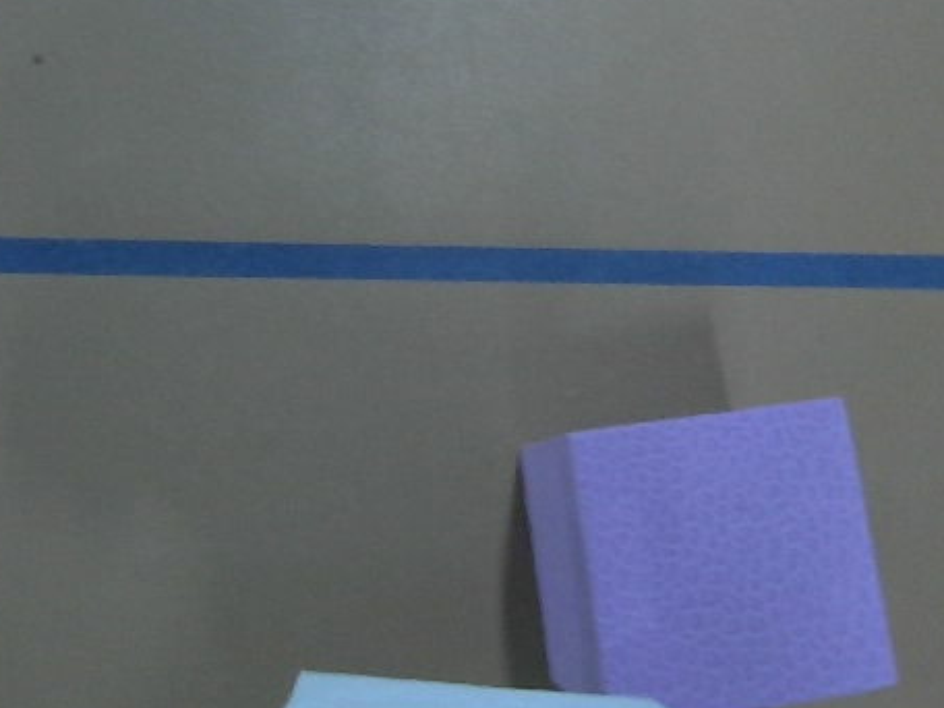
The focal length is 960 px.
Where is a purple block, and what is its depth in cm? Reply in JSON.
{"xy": [711, 586], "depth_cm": 21.1}
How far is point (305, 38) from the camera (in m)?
0.291
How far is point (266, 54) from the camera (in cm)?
29.0
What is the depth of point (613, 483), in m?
0.218
